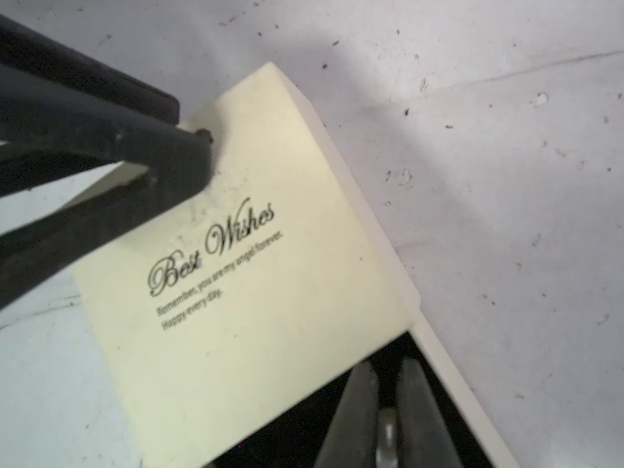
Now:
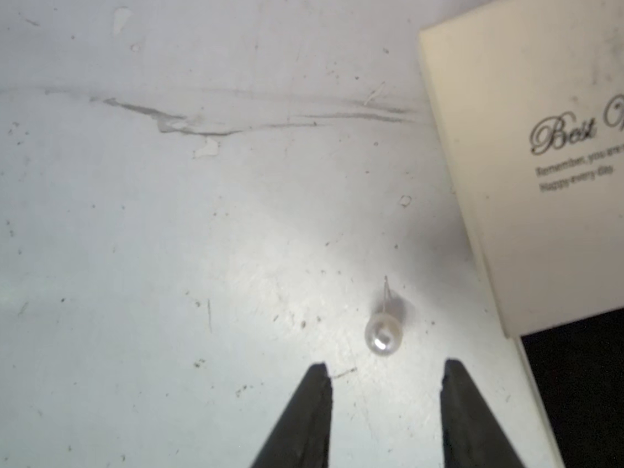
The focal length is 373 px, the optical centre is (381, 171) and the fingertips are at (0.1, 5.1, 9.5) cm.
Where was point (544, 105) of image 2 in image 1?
[156, 250]
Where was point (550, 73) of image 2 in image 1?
[157, 222]
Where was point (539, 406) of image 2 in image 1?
out of view
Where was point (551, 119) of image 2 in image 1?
[163, 260]
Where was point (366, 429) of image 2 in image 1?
out of view
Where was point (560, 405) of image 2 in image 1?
out of view
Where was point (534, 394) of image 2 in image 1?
out of view
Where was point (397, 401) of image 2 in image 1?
out of view
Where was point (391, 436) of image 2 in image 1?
out of view
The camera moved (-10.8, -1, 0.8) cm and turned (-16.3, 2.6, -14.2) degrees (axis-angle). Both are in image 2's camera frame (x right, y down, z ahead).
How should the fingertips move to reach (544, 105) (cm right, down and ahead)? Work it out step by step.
In image 1: (156, 250)
Lens distortion: small
With the camera's turn undone = (156, 250) rotated by (16.3, -2.6, 14.2) degrees = (132, 83)
Shift in x = 132 - 544 = -412 px
Pixels from centre = 132 - 381 = -249 px
Depth = (focal length * move right - pixels from centre * move ahead) / shift = (373 * (-10.8) - (-249) * 0.8) / (-412) = (-4028.4 - (-199.2)) / (-412) = -3829.2 / (-412) = 9.3 cm
Right of the camera = (x - centre x) * depth / focal length = (544 - 381) * 9.3 / 373 = 4.1 cm
Down from the camera = (y - centre y) * depth / focal length = (105 - 171) * 9.3 / 373 = -1.6 cm
Offset = (right, down, depth) - fingertips = (4.1, -1.6, 9.3) - (0.1, 5.1, 9.5) = (4.0, -6.7, -0.2) cm
Between the fingers? no
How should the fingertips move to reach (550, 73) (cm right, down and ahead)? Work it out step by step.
In image 1: (157, 222)
Lens distortion: small
With the camera's turn undone = (157, 222) rotated by (16.3, -2.6, 14.2) degrees = (135, 54)
Shift in x = 135 - 550 = -415 px
Pixels from centre = 135 - 381 = -246 px
Depth = (focal length * move right - pixels from centre * move ahead) / shift = (373 * (-10.8) - (-246) * 0.8) / (-415) = (-4028.4 - (-196.8)) / (-415) = -3831.6 / (-415) = 9.2 cm
Right of the camera = (x - centre x) * depth / focal length = (550 - 381) * 9.2 / 373 = 4.2 cm
Down from the camera = (y - centre y) * depth / focal length = (73 - 171) * 9.2 / 373 = -2.4 cm
Offset = (right, down, depth) - fingertips = (4.2, -2.4, 9.2) - (0.1, 5.1, 9.5) = (4.1, -7.5, -0.3) cm
Between the fingers? no
